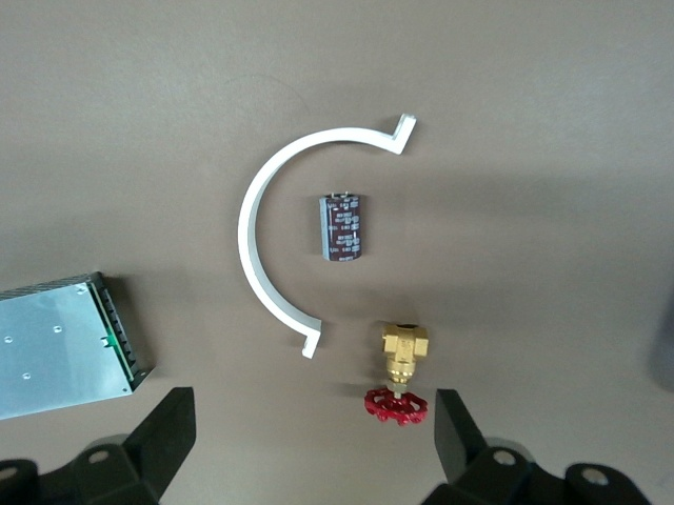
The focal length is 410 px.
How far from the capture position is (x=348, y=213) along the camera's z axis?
29.0 cm

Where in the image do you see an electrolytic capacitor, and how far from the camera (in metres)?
[342, 227], 0.292 metres

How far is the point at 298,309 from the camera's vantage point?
1.112 ft

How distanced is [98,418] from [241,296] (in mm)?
188

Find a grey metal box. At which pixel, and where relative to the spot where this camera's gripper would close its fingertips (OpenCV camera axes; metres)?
(63, 341), offset (-0.203, 0.003, 0.148)

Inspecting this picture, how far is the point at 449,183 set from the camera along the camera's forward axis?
1.016 feet

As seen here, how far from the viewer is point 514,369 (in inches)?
13.87

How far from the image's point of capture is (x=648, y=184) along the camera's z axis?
307mm

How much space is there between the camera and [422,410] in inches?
12.64

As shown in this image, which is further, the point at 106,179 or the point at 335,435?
the point at 335,435

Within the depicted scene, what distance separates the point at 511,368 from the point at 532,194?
0.151 metres

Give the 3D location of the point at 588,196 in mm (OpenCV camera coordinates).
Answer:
(190, -47, 310)

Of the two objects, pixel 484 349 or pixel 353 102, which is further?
pixel 484 349

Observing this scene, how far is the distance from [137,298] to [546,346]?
34.8cm

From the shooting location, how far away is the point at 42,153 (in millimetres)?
310

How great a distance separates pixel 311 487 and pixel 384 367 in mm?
148

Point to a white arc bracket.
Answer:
(249, 249)

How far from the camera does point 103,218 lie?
323mm

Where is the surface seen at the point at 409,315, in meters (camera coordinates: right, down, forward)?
(0.057, 0.048, 0.340)

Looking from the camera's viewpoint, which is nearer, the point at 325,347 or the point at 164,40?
the point at 164,40
